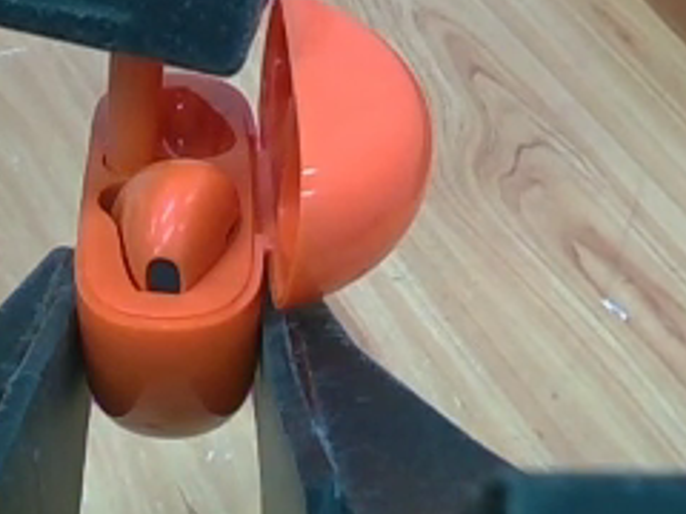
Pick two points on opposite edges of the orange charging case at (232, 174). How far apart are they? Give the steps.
Real size ~ 4.5 cm
Edge pixels: (81, 332), (371, 32)
Size in pixels = sqrt((371 - 81)**2 + (332 - 32)**2) = 417 px
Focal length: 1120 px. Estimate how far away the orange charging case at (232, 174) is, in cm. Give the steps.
Distance from the camera = focal length * real size / size in pixels = 1120 * 4.5 / 417 = 12.1 cm
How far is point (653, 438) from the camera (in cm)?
32.7
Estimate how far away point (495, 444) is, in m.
0.32
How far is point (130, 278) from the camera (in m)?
0.12
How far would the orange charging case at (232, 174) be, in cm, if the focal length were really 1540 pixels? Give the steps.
Distance from the camera = focal length * real size / size in pixels = 1540 * 4.5 / 417 = 16.6 cm
